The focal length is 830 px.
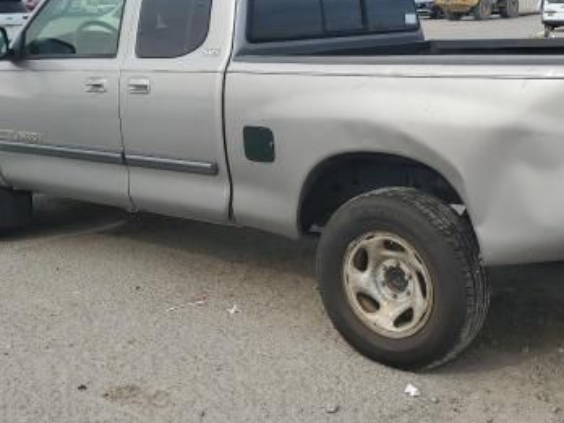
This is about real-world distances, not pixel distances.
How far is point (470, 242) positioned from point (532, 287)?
4.69 feet

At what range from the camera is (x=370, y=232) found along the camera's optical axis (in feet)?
12.0

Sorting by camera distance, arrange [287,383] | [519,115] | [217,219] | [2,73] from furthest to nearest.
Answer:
[2,73], [217,219], [287,383], [519,115]

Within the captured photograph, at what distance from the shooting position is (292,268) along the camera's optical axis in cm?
519

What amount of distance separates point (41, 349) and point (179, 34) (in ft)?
5.70

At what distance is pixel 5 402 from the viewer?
11.9ft

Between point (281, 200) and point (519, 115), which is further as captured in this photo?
point (281, 200)

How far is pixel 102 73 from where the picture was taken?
472 centimetres

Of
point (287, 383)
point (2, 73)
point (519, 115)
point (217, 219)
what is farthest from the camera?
point (2, 73)

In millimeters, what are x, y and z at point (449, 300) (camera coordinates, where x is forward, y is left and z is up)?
(3425, -697, -370)

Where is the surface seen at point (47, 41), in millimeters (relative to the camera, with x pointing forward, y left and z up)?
(5139, 1433, 1046)

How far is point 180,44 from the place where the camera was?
4386 mm

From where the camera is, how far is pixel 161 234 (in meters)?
5.96

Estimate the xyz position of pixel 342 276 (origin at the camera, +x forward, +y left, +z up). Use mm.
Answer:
(3789, -279, -295)

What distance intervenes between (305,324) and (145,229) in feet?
7.08

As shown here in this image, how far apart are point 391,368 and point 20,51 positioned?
3.09 metres

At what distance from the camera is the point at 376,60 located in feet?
11.8

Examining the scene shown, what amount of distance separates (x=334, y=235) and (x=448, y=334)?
2.21ft

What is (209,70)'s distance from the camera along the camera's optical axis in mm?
4195

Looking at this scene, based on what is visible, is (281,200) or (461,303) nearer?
(461,303)

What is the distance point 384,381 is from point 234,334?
2.98 ft

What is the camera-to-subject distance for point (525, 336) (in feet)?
13.3

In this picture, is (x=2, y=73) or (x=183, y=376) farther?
(x=2, y=73)
